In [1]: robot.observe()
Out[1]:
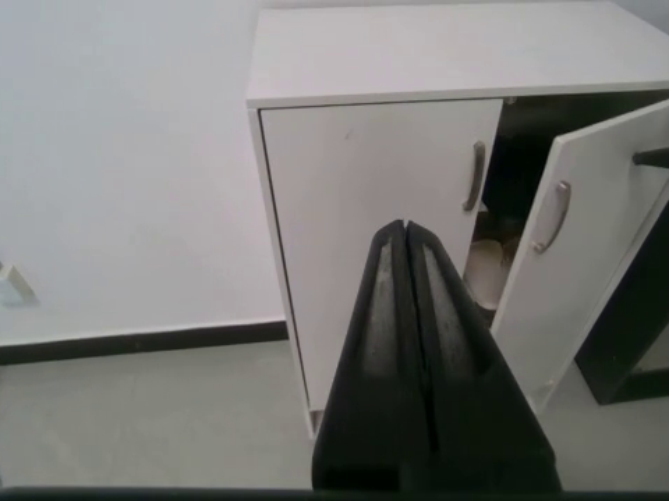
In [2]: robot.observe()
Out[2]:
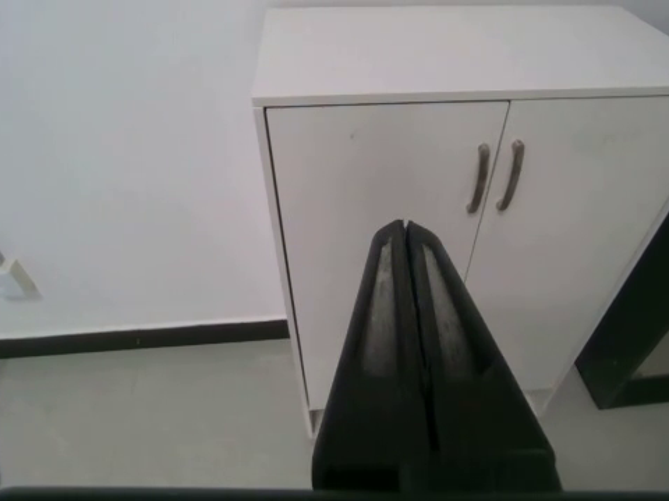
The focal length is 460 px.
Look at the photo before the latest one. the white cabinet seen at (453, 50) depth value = 574mm.
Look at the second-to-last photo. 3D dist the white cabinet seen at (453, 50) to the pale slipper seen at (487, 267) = 498mm.
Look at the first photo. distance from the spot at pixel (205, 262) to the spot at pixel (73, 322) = 417mm.
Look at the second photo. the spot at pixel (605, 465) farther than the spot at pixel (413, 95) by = 555mm.
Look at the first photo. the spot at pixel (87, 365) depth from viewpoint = 1289mm.
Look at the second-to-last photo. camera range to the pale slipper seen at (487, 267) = 939mm.
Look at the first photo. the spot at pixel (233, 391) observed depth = 1221mm.
